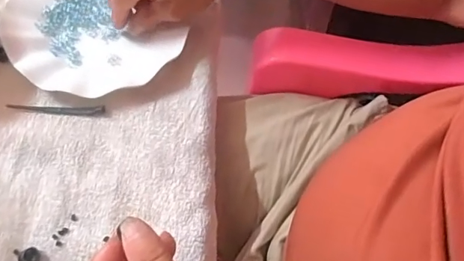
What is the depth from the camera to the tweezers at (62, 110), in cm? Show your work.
Edge pixels: (9, 108), (105, 109)
Real size parallel to the image plane ≈ 9.1 cm
Size in the image = √((105 − 9)² + (109 − 108)²) = 96 px
Focal length ≈ 460 px
Depth = focal length × real size ÷ size in the image = 460 × 9.1 ÷ 96 = 43.6 cm
